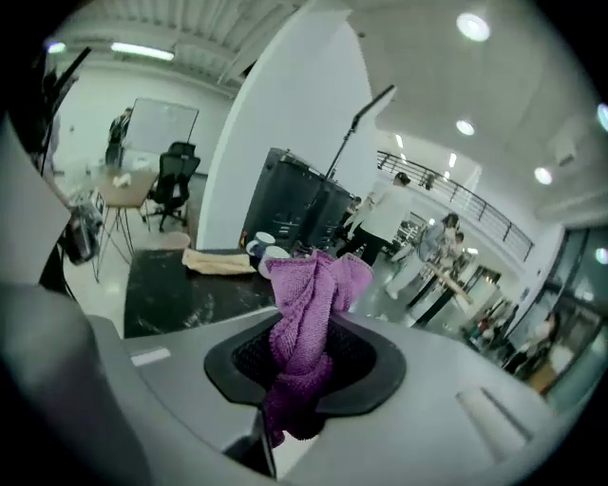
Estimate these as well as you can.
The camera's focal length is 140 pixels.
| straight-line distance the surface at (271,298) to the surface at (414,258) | 219 centimeters. |
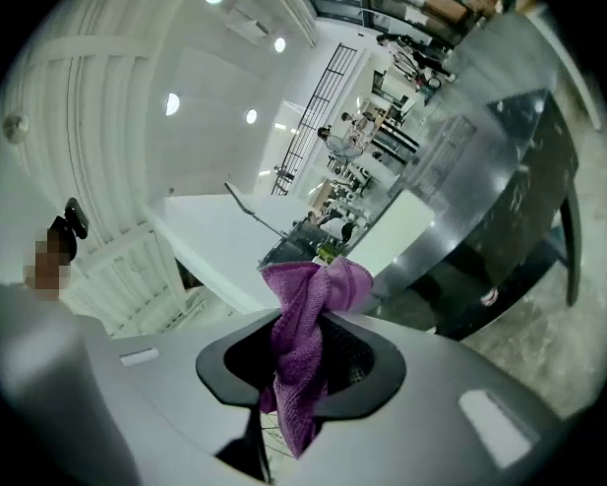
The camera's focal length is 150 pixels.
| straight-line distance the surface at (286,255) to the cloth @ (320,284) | 157 centimeters. |
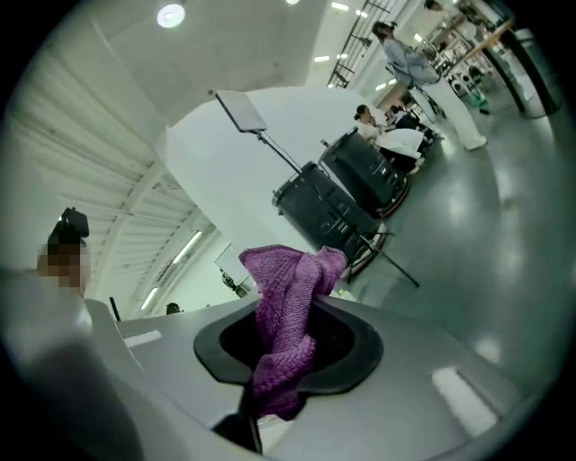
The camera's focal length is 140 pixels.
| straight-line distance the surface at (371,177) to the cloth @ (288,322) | 164 centimeters. |
